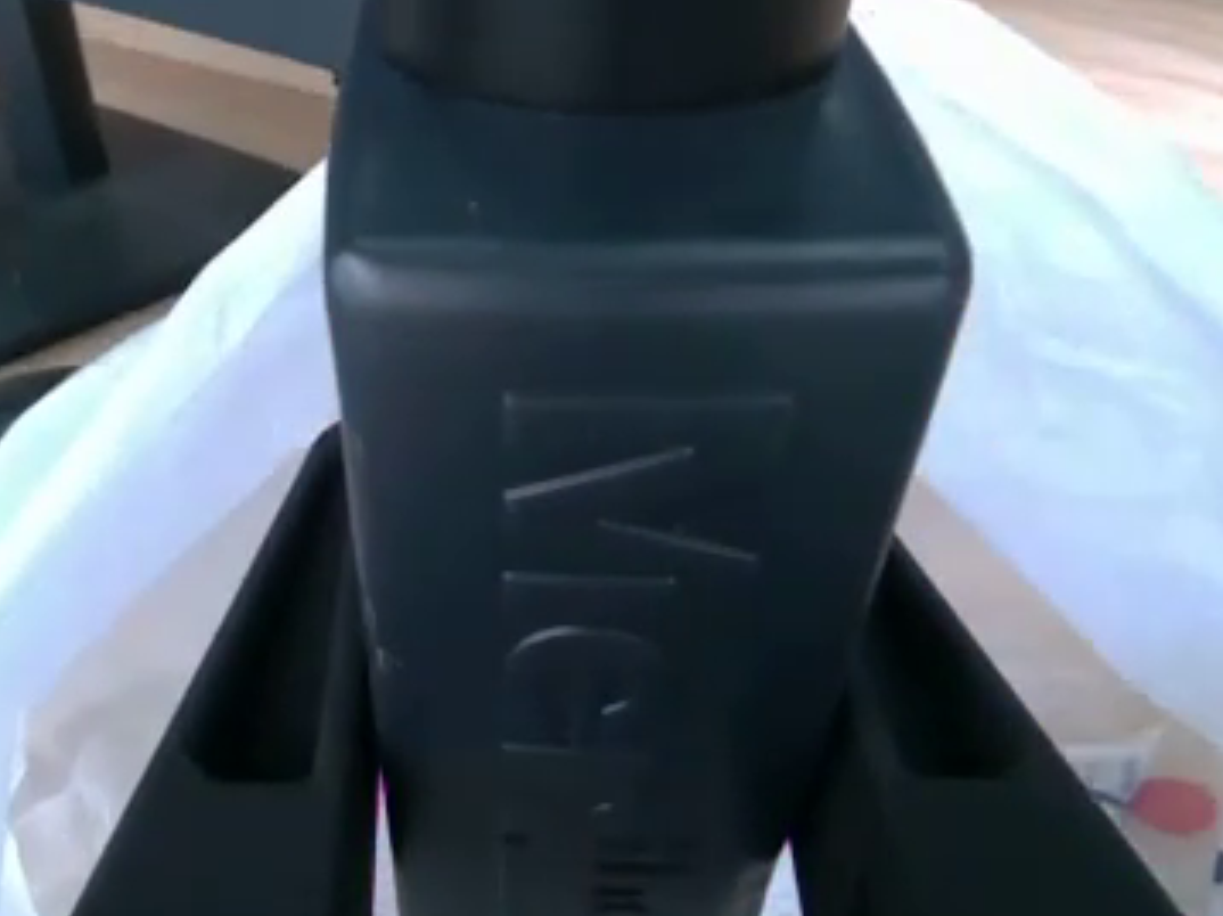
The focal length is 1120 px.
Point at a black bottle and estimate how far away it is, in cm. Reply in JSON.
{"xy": [647, 264], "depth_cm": 5.5}
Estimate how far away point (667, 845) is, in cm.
9.1
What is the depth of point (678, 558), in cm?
6.8
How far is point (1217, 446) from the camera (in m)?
0.17
